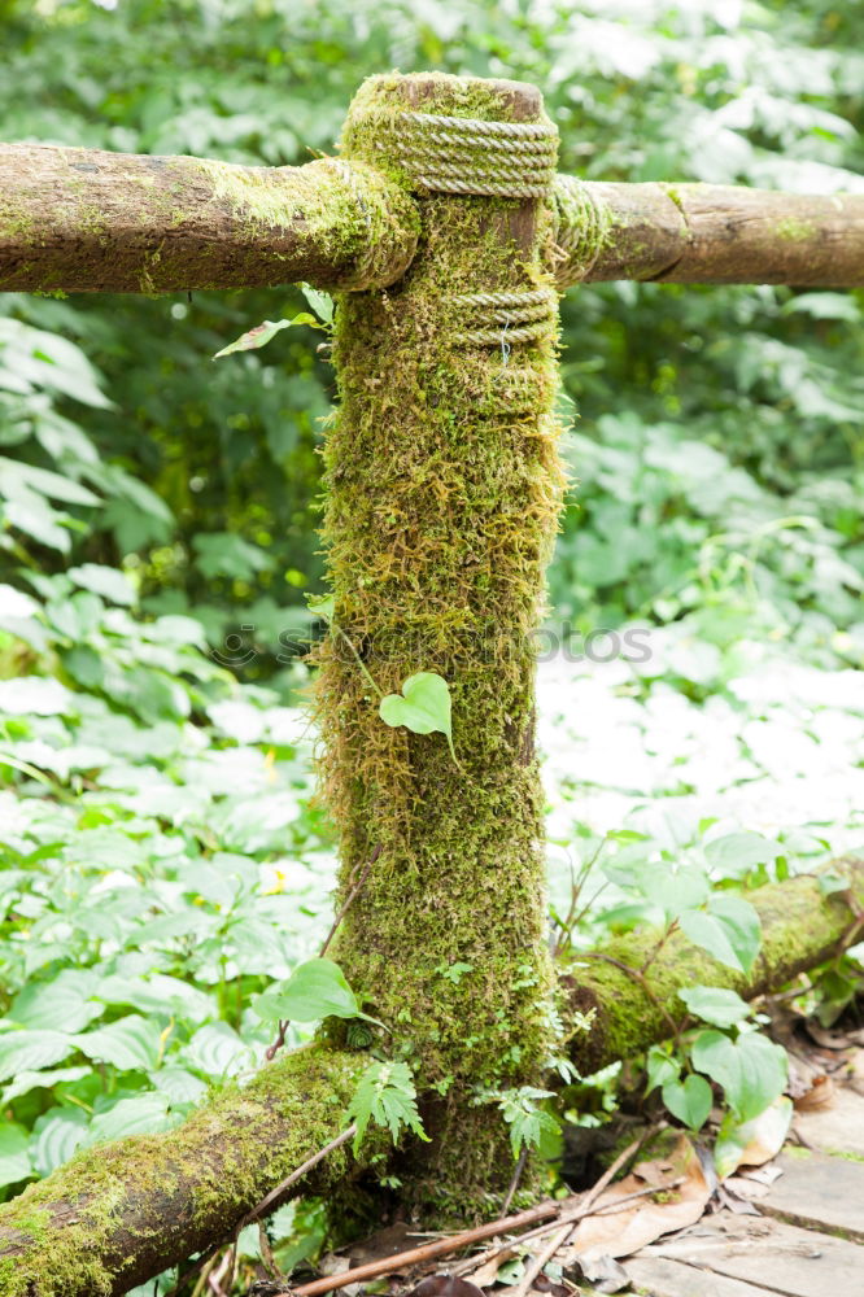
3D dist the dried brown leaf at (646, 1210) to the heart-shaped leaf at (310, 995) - 0.39 m
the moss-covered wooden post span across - 0.18 m
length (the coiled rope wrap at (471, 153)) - 0.15 m
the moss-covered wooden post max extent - 0.98 m
